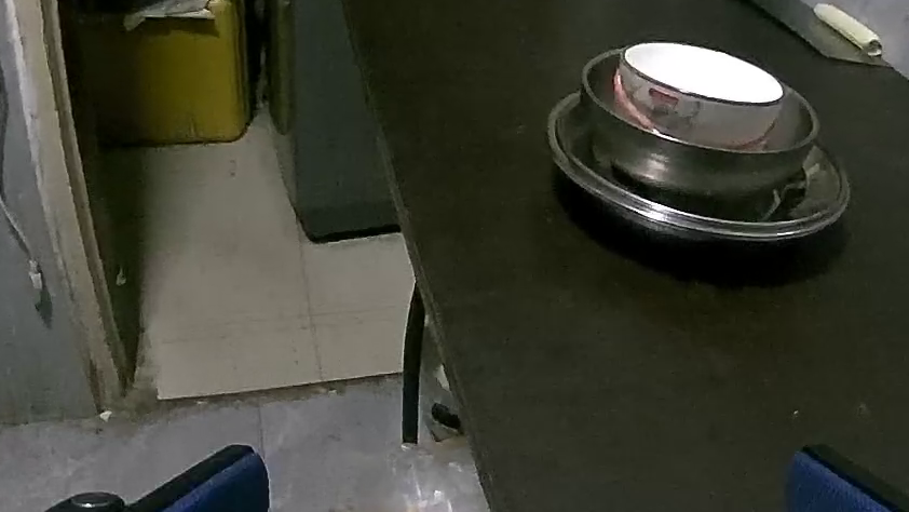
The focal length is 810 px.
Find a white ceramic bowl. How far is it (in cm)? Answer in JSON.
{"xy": [689, 91], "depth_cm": 37.8}
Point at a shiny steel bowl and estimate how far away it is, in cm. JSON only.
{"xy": [653, 160], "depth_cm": 38.4}
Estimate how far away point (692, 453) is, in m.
0.290
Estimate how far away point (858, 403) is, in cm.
31.9
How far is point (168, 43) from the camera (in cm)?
170.7
